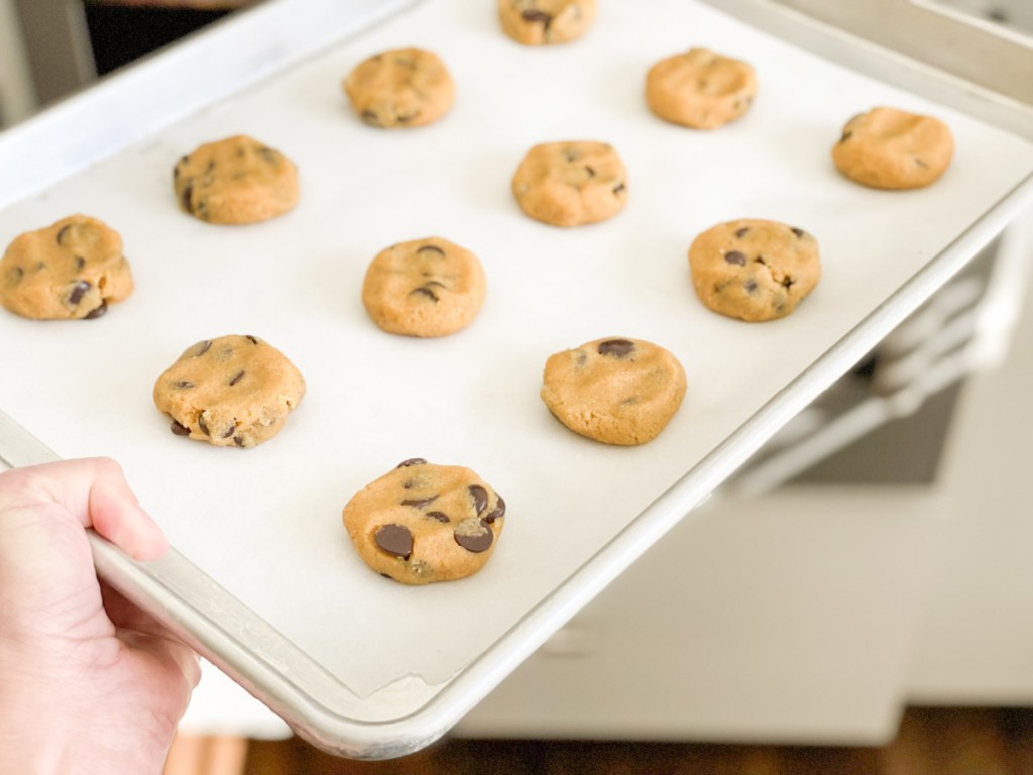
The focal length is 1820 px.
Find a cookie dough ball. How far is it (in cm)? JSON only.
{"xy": [425, 522], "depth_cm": 60.5}
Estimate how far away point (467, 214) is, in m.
0.74
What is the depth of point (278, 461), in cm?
63.8
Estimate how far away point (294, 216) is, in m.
0.74
